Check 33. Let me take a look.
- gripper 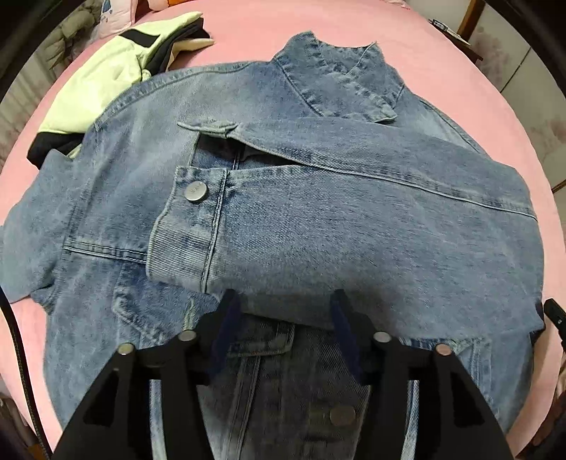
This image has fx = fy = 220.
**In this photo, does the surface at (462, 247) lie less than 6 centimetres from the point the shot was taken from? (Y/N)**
N

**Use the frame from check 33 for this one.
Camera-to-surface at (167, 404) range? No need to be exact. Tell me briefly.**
The camera is 4 centimetres from the surface at (167, 404).

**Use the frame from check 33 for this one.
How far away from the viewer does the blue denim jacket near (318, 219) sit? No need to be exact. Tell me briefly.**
About 14 centimetres.

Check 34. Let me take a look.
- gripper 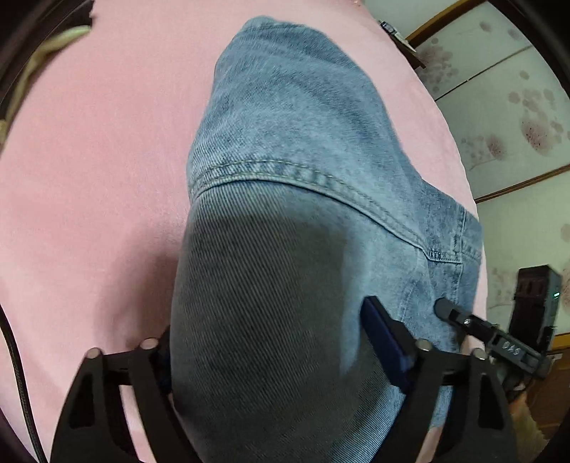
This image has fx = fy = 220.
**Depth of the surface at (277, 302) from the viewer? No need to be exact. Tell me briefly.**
Its depth is about 7 centimetres.

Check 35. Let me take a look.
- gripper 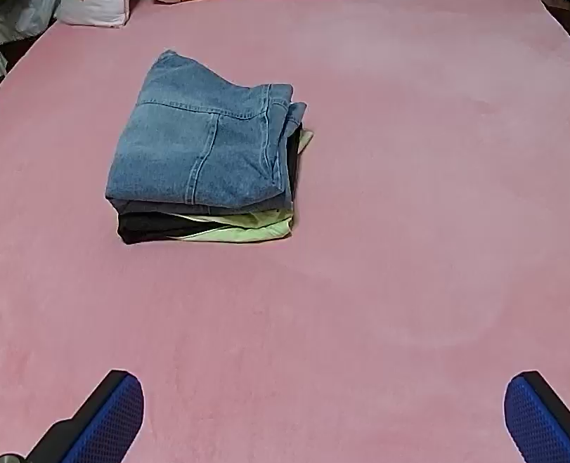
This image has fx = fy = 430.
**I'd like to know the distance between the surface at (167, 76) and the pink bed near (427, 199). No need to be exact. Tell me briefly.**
Best guess: 49 centimetres.

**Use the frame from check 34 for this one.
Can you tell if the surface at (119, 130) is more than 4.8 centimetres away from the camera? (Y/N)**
Y

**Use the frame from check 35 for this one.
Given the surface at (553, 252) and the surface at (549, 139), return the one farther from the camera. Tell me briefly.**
It would be the surface at (549, 139).

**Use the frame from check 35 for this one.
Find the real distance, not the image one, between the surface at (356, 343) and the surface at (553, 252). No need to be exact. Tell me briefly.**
roughly 34 centimetres

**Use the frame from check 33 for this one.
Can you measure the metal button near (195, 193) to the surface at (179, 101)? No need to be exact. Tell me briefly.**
Just about 11 centimetres.

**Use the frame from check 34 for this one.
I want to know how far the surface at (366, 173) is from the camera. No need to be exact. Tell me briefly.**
It's 10 centimetres away.

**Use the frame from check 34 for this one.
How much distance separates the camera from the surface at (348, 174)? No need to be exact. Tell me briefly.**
9 centimetres.

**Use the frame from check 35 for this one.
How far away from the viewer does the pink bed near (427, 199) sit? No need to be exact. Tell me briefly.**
Roughly 65 centimetres.

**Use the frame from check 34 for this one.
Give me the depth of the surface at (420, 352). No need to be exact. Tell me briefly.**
It's roughly 6 centimetres from the lens.

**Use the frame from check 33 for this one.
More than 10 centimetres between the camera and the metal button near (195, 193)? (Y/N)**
Y

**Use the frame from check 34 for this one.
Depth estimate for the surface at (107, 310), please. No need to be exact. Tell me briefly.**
8 centimetres from the camera.

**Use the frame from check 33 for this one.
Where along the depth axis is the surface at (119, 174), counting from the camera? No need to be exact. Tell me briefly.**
Roughly 15 centimetres.

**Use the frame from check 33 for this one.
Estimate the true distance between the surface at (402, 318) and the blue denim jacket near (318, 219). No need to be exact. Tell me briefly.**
Best guess: 9 centimetres.

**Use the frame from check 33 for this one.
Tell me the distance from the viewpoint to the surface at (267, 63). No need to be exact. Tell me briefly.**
Estimated at 18 centimetres.

